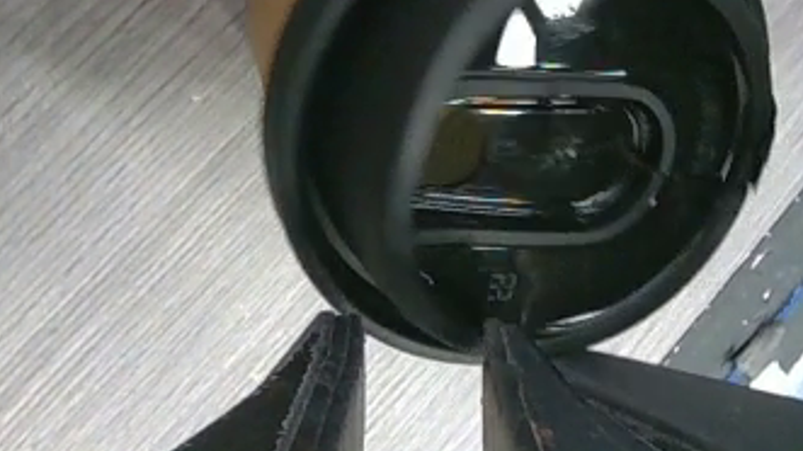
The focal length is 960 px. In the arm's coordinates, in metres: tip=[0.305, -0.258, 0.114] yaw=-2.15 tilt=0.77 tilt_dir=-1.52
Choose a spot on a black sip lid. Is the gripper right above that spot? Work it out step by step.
Black sip lid: pixel (513, 112)
Going straight down, the gripper lands at: (419, 332)
Offset right in the image ≈ 0.018 m
Offset up in the image ≈ 0.033 m
Image right, in the arm's axes = (cos(yaw), sin(yaw)) = (cos(-2.15), sin(-2.15)) = (-0.547, -0.837)
Image up, in the arm's axes = (-sin(yaw), cos(yaw)) = (0.837, -0.547)
Move = offset right * image right + offset up * image up = 0.018 * (-0.547, -0.837) + 0.033 * (0.837, -0.547) = (0.018, -0.033) m
Goal = tip + move = (0.305, -0.258) + (0.018, -0.033) = (0.323, -0.291) m
Distance to move = sqrt(0.018^2 + (-0.033)^2) = 0.038 m
Lined up (within 0.02 m)? 0.038 >= 0.02, so no
